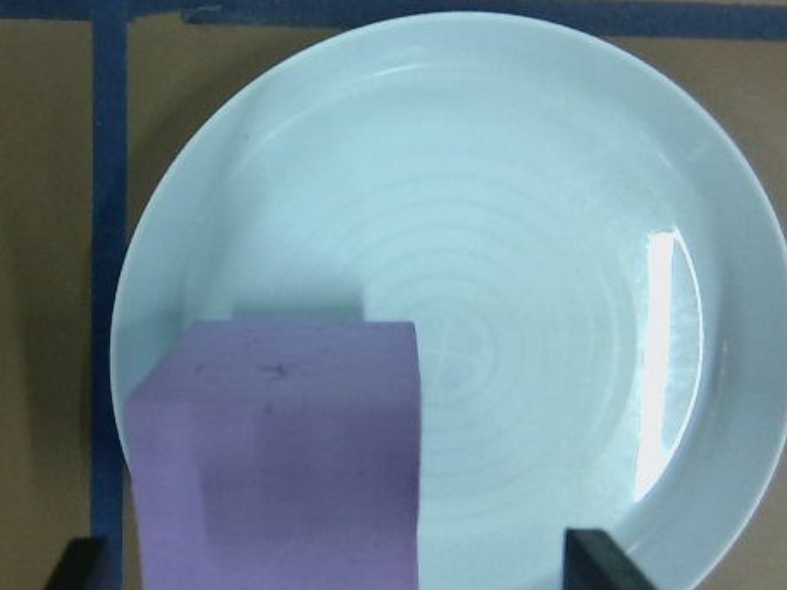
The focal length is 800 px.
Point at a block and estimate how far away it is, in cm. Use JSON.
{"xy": [272, 432], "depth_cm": 16.8}
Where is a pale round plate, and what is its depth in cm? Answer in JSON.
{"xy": [495, 181], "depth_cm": 23.1}
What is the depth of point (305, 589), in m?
0.17
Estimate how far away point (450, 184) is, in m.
0.23
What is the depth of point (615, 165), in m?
0.23
